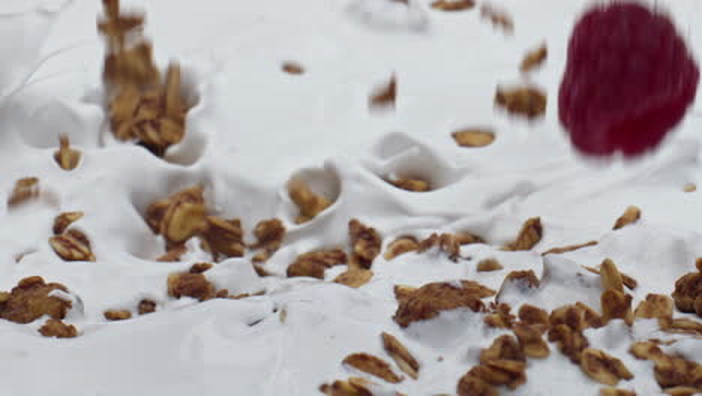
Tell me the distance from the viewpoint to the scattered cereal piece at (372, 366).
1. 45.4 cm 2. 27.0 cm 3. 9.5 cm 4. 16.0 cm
2. 27.0 cm
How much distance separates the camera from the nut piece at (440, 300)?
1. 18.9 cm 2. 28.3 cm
2. 28.3 cm
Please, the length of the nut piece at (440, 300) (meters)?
0.017 m
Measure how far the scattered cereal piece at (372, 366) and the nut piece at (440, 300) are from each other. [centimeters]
2.0 cm
